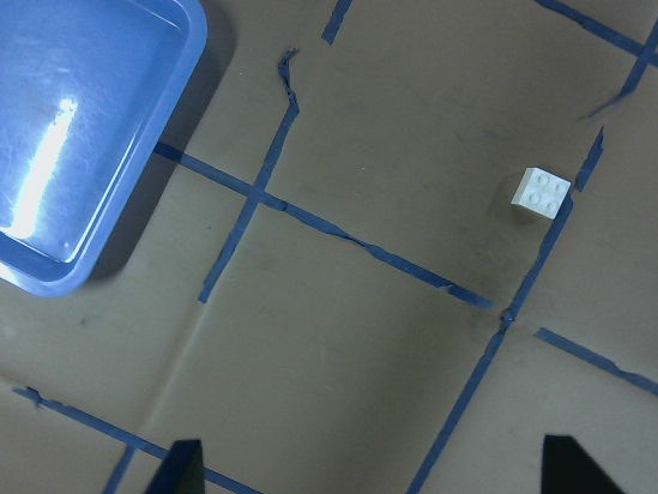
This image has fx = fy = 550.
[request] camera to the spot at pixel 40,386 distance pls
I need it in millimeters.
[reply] 476 mm.
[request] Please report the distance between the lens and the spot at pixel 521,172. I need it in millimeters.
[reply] 457 mm.
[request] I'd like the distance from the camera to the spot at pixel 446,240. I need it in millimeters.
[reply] 463 mm.
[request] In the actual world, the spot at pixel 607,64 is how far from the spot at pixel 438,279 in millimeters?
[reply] 222 mm.
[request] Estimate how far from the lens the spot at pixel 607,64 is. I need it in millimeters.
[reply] 447 mm.
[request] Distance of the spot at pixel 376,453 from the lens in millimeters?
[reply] 486 mm.
